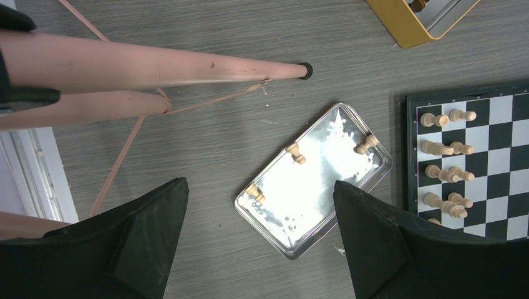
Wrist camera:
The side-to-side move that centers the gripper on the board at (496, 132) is 32.0 centimeters right.
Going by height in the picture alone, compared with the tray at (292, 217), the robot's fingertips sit higher.
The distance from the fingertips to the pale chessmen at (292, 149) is 18.5 centimeters.
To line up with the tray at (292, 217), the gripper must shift right.
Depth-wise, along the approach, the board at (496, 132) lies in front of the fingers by 16.9 centimeters.
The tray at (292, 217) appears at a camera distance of 35.9 centimeters.
